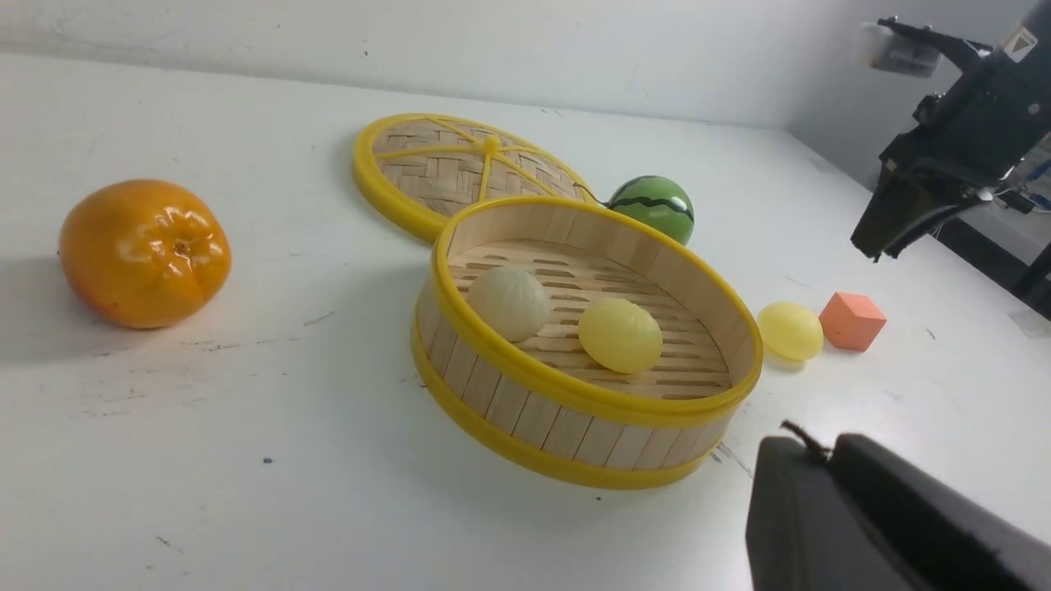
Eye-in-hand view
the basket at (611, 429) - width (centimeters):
19.8
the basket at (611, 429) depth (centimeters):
39.7
